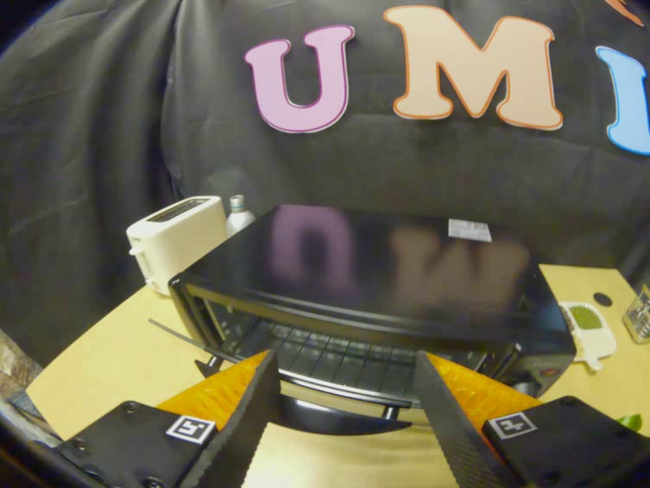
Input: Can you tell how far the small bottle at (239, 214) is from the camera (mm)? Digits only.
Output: 505
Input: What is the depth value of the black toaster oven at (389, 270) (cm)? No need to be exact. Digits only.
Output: 23
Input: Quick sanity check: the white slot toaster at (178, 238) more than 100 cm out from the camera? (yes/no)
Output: No
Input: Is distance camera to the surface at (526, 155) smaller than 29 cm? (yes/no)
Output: No
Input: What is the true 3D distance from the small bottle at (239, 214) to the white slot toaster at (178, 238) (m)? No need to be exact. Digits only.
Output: 0.14
